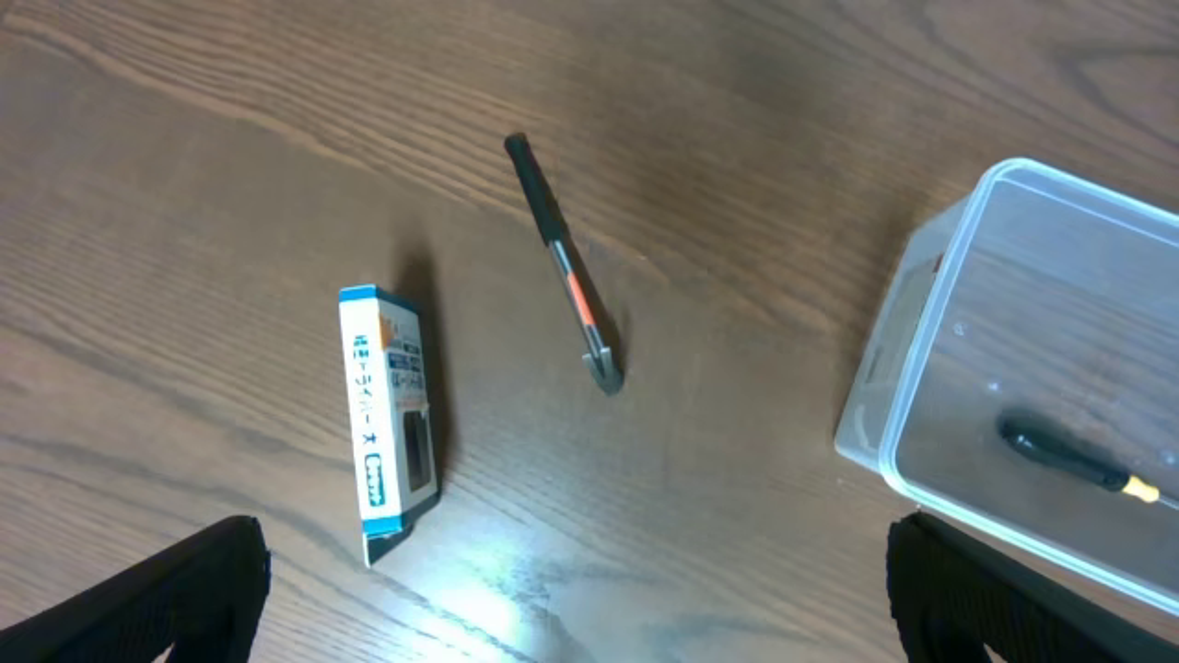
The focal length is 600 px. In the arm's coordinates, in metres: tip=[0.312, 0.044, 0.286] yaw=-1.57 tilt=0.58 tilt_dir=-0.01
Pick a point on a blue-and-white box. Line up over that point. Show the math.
Blue-and-white box: pixel (378, 315)
Spot straight below the gripper: (587, 442)
Offset right in the picture ≈ -0.115 m
Offset up in the picture ≈ 0.069 m
Picture right, in the arm's axes = (cos(yaw), sin(yaw)) = (cos(-1.57), sin(-1.57)) = (0.001, -1.000)
Picture up, in the arm's axes = (-sin(yaw), cos(yaw)) = (1.000, 0.001)
Move = offset right × picture right + offset up × picture up = -0.115 × (0.001, -1.000) + 0.069 × (1.000, 0.001) = (0.069, 0.115) m
New position = tip + move = (0.312, 0.044) + (0.069, 0.115) = (0.381, 0.159) m
Length of the move = √(0.069² + 0.115²) = 0.134 m
Lined up already (within 0.02 m)? 0.134 ≥ 0.02, so no
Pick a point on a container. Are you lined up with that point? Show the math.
Container: pixel (1028, 319)
Spot straight below the gripper: (587, 442)
Offset right in the picture ≈ 0.295 m
Offset up in the picture ≈ 0.085 m
Picture right, in the arm's axes = (cos(yaw), sin(yaw)) = (cos(-1.57), sin(-1.57)) = (0.001, -1.000)
Picture up, in the arm's axes = (-sin(yaw), cos(yaw)) = (1.000, 0.001)
Move = offset right × picture right + offset up × picture up = 0.295 × (0.001, -1.000) + 0.085 × (1.000, 0.001) = (0.085, -0.295) m
New position = tip + move = (0.312, 0.044) + (0.085, -0.295) = (0.397, -0.251) m
Length of the move = √(0.085² + (-0.295)²) = 0.307 m
Lined up (within 0.02 m)? 0.307 ≥ 0.02, so no
